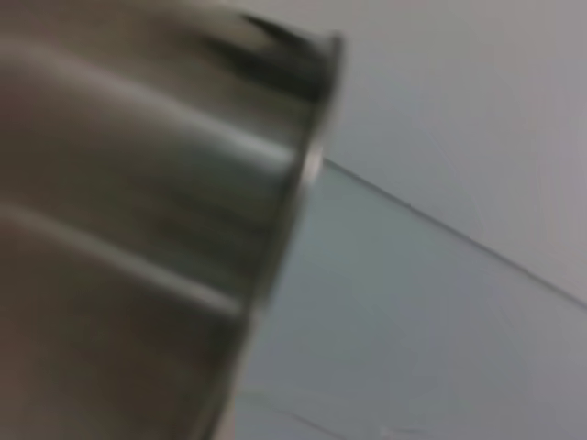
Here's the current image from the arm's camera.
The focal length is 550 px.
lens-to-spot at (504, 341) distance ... 63 centimeters.
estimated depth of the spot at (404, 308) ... 62 centimeters.
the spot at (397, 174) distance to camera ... 60 centimeters.
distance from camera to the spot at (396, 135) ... 59 centimeters.
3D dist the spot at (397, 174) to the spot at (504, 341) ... 23 centimeters.
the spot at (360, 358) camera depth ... 63 centimeters.
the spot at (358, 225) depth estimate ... 60 centimeters.
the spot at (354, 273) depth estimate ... 61 centimeters.
